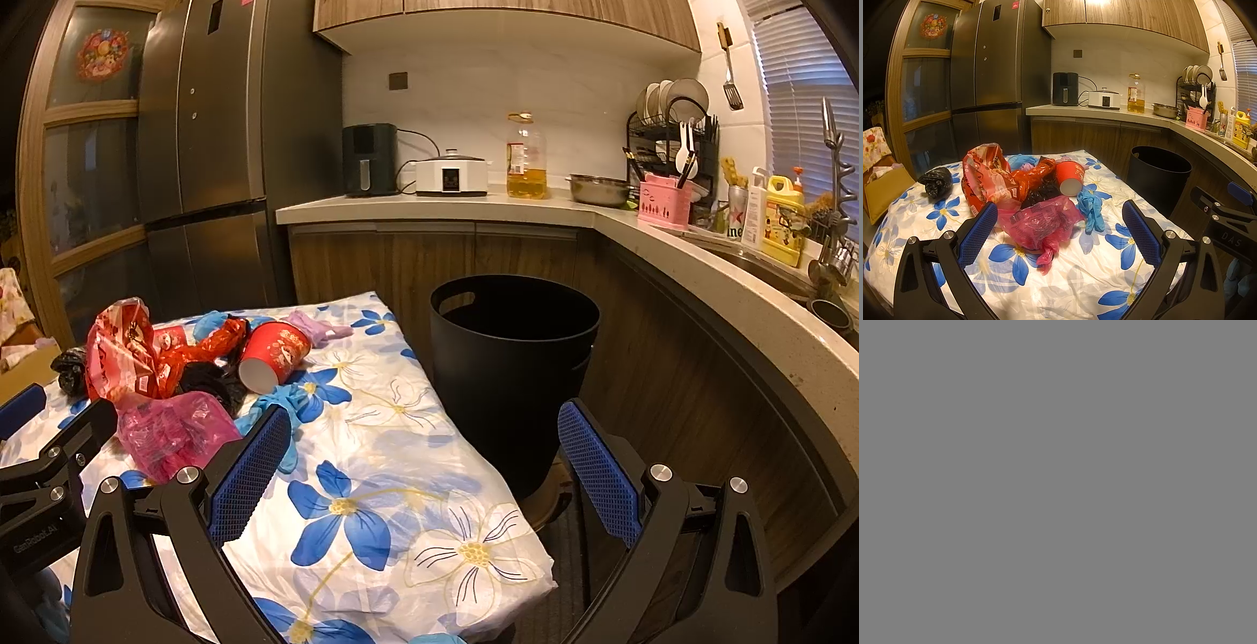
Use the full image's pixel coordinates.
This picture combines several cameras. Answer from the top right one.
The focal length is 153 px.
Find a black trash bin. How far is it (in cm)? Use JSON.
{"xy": [1158, 177], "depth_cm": 34.2}
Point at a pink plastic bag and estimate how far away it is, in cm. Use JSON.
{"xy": [1040, 224], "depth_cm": 20.0}
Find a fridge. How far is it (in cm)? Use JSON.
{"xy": [996, 74], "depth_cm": 82.5}
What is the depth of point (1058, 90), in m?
1.184
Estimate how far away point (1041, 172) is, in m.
0.350
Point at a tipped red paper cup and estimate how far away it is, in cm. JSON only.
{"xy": [1070, 177], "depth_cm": 33.4}
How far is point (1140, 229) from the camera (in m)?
0.078
